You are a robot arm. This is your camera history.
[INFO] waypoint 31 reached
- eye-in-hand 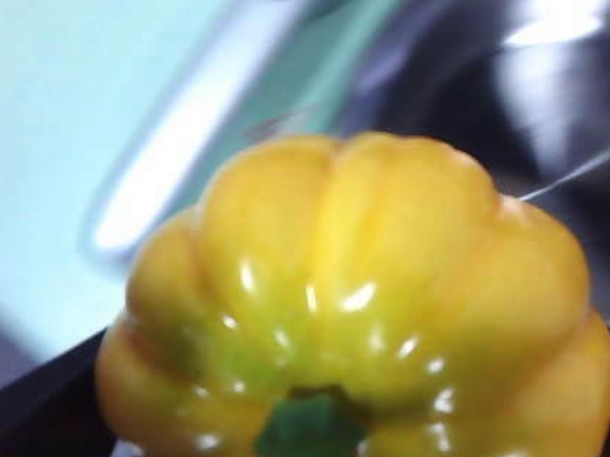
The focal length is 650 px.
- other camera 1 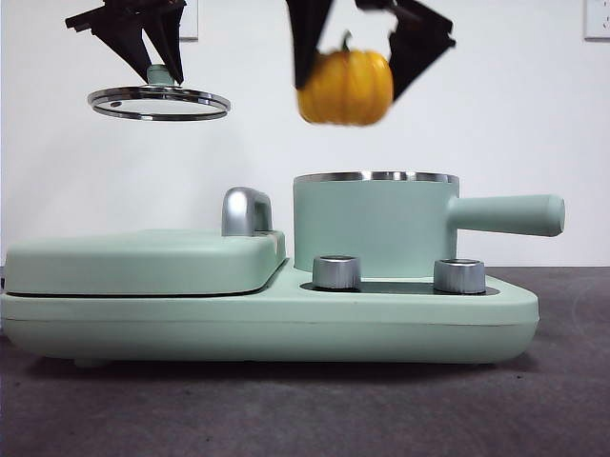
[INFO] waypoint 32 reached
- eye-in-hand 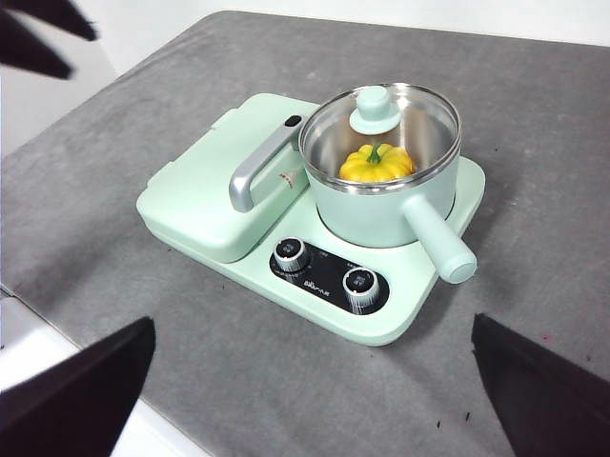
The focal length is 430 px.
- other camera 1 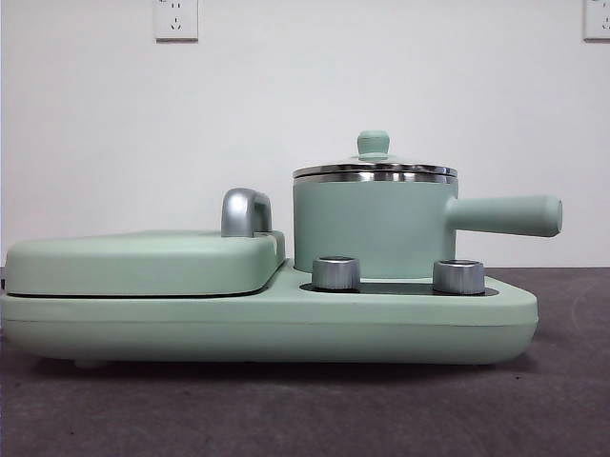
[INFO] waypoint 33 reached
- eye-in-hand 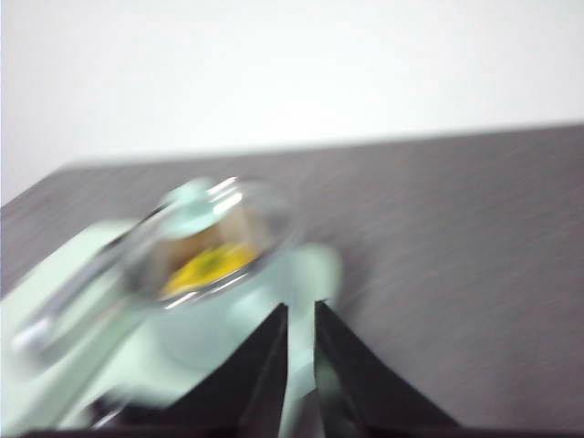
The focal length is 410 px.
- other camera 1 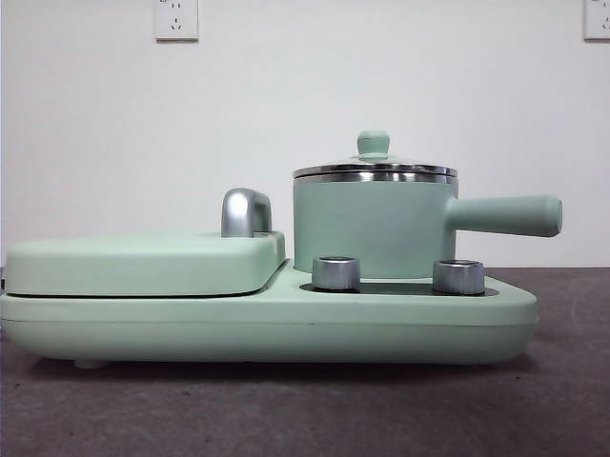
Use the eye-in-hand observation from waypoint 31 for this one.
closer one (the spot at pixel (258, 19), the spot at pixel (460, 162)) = The spot at pixel (460, 162)
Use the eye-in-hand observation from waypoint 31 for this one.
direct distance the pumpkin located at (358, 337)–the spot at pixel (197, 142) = 0.137 m
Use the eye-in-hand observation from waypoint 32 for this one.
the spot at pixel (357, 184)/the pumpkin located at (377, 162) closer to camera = The spot at pixel (357, 184)
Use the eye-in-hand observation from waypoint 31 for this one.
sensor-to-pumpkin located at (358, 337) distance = 0.080 m
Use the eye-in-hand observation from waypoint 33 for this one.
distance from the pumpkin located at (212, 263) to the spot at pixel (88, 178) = 0.663 m
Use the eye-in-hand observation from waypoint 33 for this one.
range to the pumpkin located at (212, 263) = 0.380 m
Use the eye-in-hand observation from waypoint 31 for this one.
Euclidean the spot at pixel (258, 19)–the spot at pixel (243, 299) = 0.133 m
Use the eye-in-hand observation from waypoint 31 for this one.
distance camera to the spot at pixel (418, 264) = 0.083 m
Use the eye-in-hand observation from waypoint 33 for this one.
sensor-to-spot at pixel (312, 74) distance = 0.734 m
